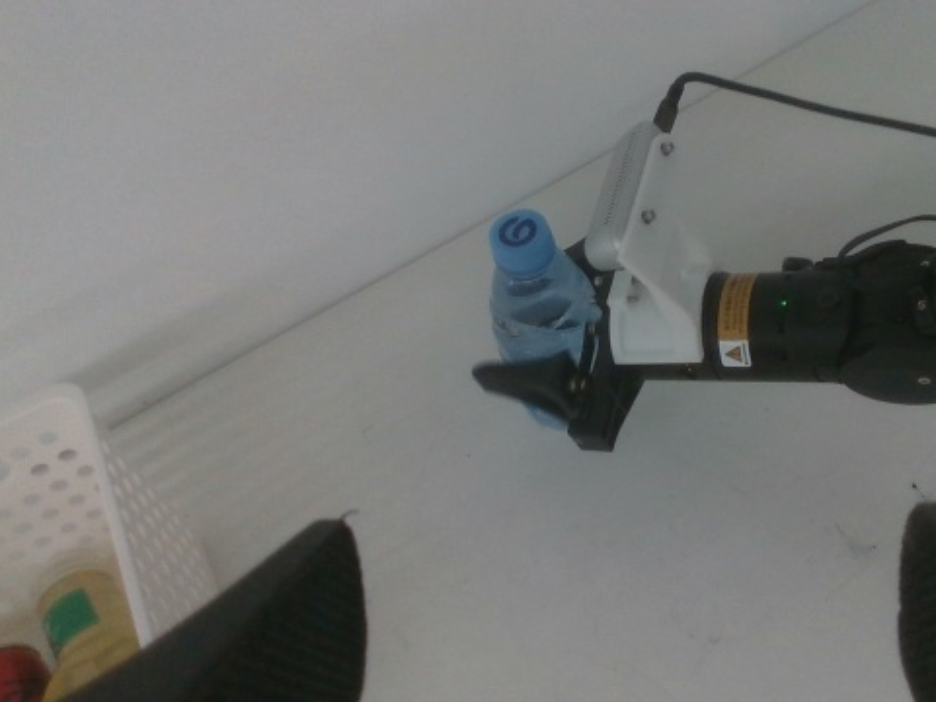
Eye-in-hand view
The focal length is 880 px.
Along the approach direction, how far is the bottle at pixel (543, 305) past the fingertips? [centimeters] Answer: approximately 32.6 cm
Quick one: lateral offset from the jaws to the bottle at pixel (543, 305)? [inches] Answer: left by 1.3 in
